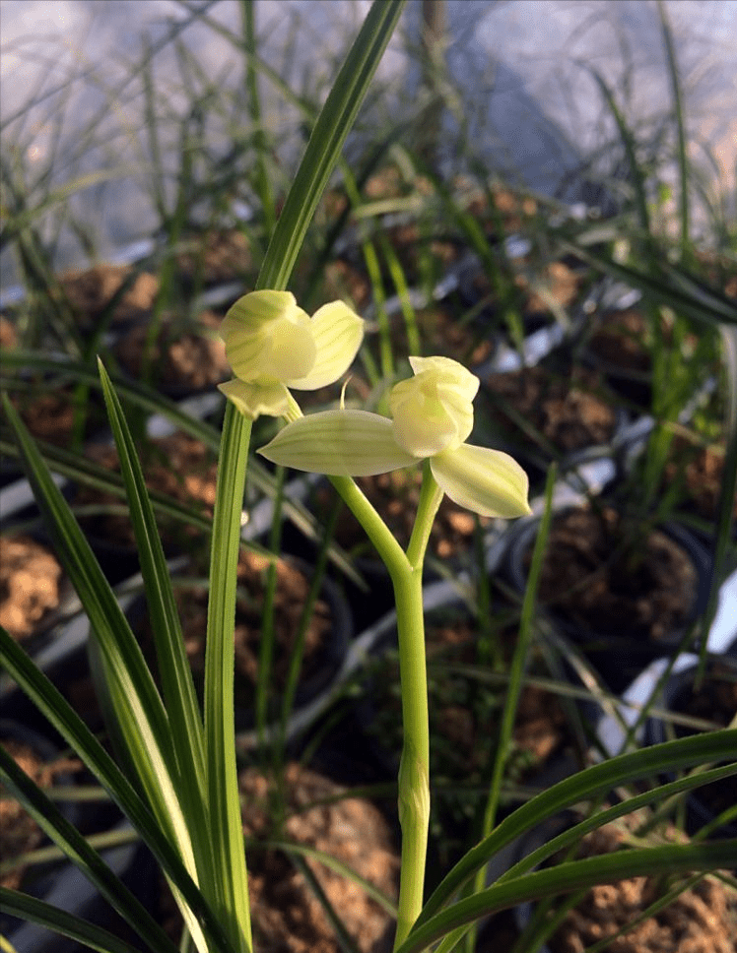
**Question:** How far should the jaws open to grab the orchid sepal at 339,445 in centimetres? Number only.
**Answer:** 1.3

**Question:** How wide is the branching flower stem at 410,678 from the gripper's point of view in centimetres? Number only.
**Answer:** 0.5

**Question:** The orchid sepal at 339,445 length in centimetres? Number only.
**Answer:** 3.0

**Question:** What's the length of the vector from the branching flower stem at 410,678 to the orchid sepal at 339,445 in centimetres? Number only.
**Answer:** 5.4

